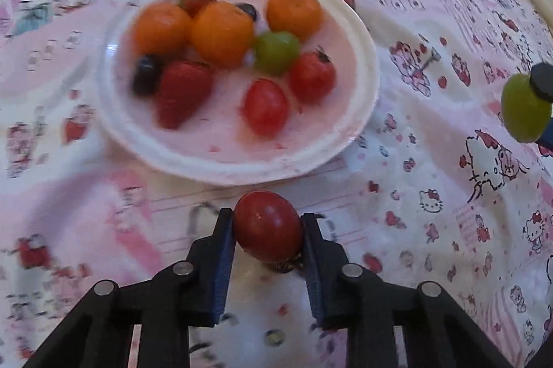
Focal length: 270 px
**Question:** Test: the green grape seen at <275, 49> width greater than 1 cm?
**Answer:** yes

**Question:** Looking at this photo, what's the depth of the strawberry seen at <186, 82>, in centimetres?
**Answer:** 14.4 cm

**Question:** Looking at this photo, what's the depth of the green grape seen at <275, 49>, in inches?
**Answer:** 6.4 in

